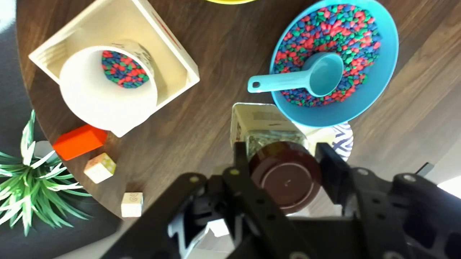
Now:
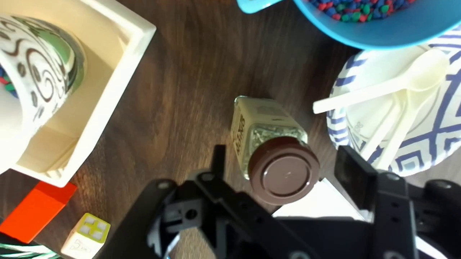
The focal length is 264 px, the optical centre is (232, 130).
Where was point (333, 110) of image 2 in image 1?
hidden
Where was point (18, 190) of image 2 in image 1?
[68, 125]
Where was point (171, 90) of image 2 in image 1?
[190, 100]
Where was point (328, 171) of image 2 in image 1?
hidden
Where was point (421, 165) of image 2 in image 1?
hidden
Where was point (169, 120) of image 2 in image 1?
[181, 115]
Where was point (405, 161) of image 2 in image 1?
hidden
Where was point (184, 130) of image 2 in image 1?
[187, 124]
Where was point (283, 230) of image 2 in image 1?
on the gripper
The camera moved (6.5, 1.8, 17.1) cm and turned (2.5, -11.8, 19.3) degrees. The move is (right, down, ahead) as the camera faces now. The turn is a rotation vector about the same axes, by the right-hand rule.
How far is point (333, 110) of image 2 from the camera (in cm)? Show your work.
Same point in image 1: hidden, so can't triangulate
Estimated depth: about 23.0 cm
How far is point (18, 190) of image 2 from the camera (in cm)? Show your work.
Same point in image 1: (68, 125)
Lens distortion: small
Corrected for the turn = (68, 125) rotated by (-2.5, 11.8, -19.3) degrees = (143, 177)
Disparity in x = 143 - 18 = 125 px
Pixels from centre = 143 - 232 = -89 px
Depth = (focal length * move right - pixels from centre * move ahead) / disparity = (264 * 6.5 - (-89) * 17.1) / 125 = (1716 - (-1521.9)) / 125 = 3237.9 / 125 = 25.9 cm
